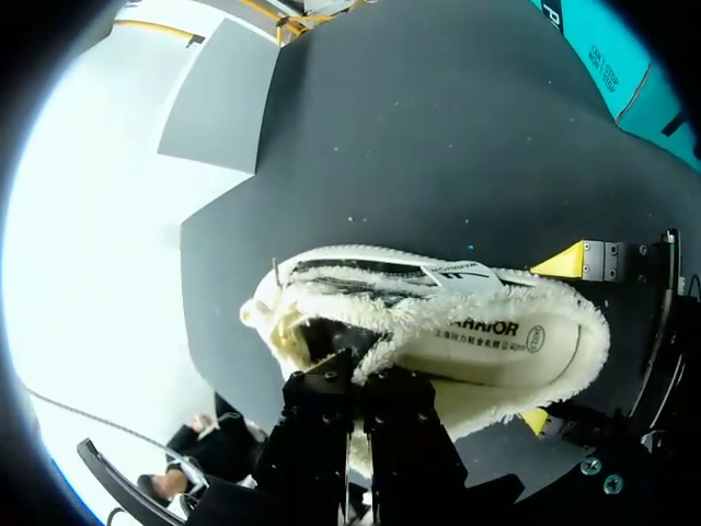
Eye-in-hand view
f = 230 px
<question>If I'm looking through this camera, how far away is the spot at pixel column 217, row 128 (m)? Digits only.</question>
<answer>0.207</answer>
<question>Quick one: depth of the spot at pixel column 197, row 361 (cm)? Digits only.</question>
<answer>45.1</answer>
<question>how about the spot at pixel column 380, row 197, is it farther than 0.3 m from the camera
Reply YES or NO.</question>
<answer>NO</answer>
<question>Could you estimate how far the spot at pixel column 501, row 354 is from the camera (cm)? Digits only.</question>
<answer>11.5</answer>
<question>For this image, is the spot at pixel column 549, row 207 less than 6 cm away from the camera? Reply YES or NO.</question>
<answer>NO</answer>
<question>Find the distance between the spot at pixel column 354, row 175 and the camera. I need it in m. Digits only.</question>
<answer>0.191</answer>
